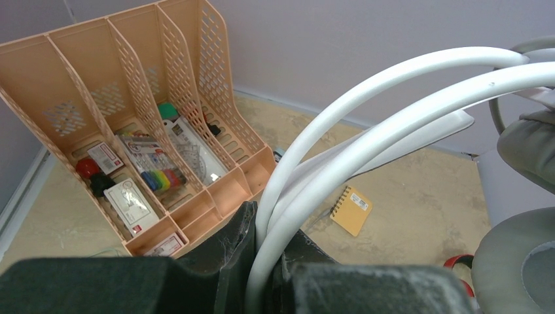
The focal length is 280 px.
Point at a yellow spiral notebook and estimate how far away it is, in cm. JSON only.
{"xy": [351, 209], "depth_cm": 69.2}
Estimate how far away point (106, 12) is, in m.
0.598
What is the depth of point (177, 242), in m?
0.546
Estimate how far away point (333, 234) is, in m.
0.662
